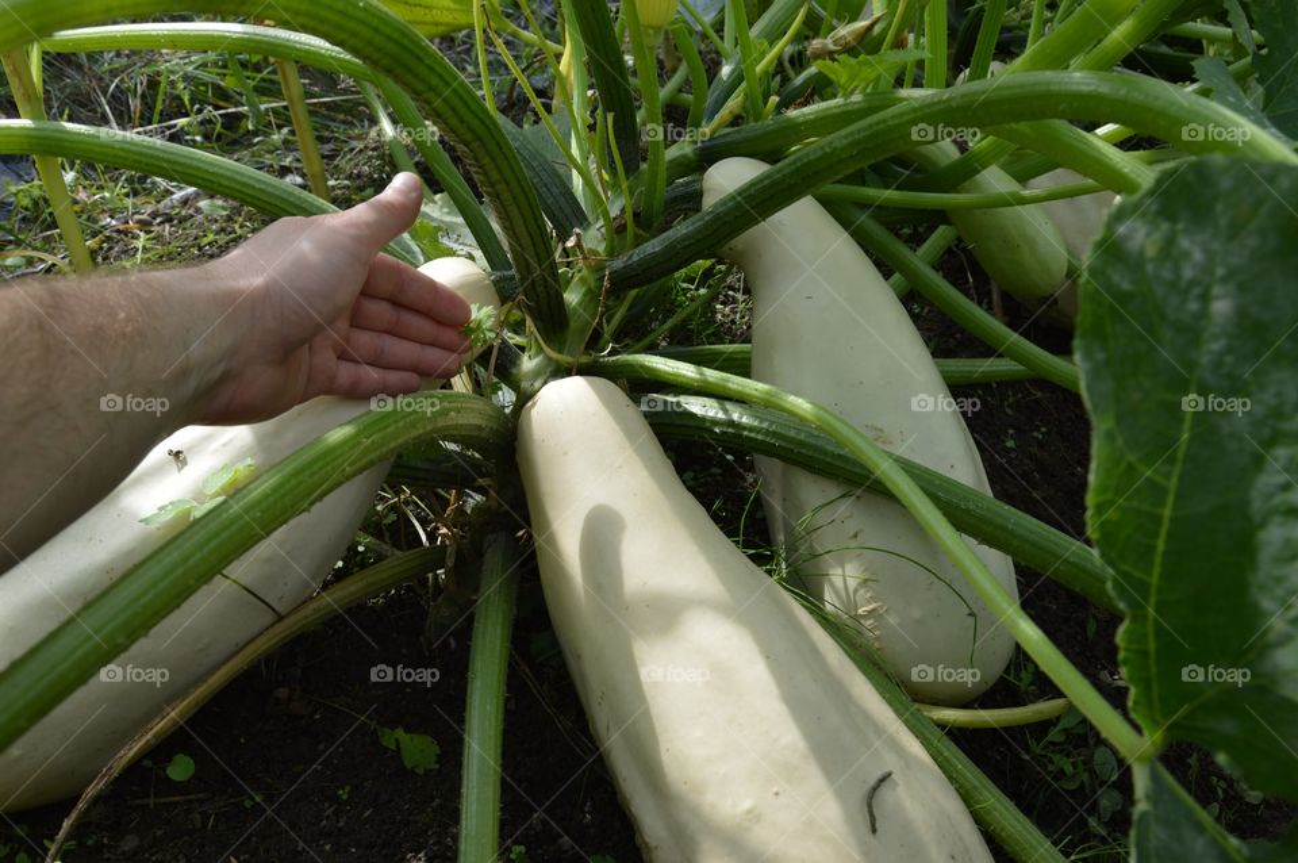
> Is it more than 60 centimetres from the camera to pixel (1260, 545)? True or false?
True
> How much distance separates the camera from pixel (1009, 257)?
138.4 centimetres.
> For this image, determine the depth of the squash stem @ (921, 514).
It's roughly 98.6 centimetres from the lens.
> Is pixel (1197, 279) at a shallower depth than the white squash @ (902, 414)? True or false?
True
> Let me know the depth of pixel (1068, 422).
Estimated at 141.9 centimetres.
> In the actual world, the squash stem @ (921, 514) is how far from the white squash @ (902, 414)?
About 21.4 centimetres apart.
